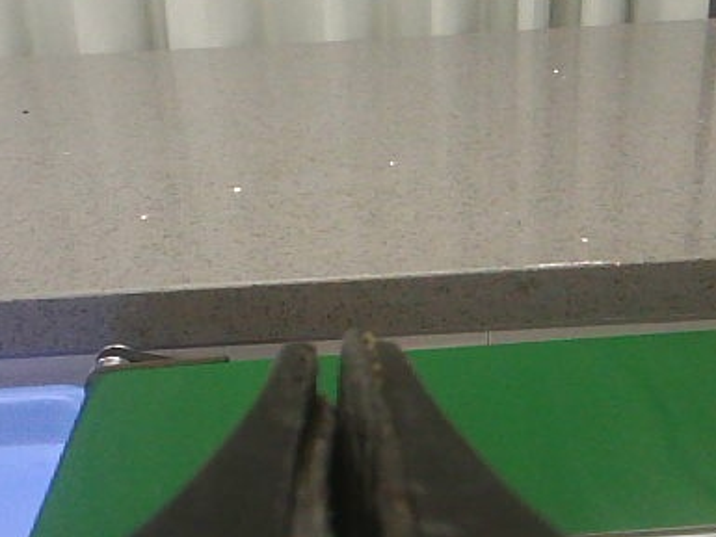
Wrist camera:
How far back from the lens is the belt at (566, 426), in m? Close to 0.452 m.
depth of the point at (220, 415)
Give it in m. Around 0.475 m.
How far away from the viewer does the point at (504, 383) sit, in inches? I'd say 19.1 in.
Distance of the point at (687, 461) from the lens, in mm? 426 mm.
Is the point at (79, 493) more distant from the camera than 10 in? yes
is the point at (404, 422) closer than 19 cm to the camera yes
